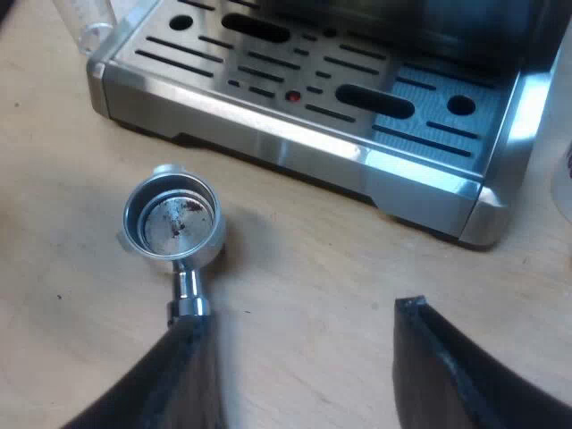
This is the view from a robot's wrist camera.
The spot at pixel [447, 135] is 5.8 cm above the work surface.
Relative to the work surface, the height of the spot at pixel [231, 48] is 5.6 cm.
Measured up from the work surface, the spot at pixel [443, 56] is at 5.8 cm.
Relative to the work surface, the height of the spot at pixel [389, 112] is 5.1 cm.
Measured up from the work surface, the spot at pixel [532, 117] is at 5.5 cm.
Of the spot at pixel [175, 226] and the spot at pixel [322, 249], the spot at pixel [175, 226] is higher.
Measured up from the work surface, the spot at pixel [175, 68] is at 5.7 cm.
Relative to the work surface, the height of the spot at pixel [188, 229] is 4.4 cm.
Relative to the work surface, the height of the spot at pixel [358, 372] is 0.0 cm.
